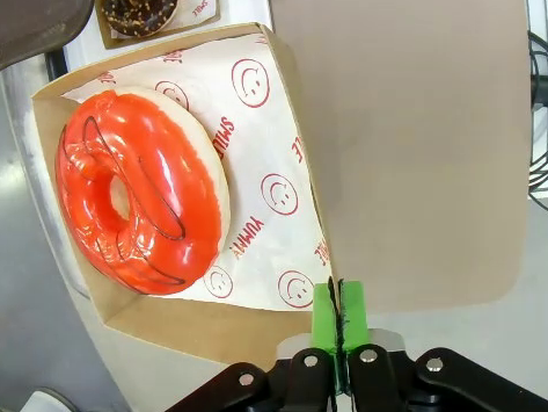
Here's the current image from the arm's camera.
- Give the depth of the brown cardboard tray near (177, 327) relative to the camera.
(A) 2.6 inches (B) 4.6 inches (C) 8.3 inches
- (C)
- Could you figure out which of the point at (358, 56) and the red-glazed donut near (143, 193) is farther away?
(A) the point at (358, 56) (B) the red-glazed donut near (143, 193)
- (A)
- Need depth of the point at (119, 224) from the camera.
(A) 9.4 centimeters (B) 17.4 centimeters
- (B)
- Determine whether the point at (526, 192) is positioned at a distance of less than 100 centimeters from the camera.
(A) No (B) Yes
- (B)
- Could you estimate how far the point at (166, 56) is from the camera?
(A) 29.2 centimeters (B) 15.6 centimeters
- (B)
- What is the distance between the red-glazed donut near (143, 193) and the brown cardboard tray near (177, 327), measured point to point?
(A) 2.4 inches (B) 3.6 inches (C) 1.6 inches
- (B)
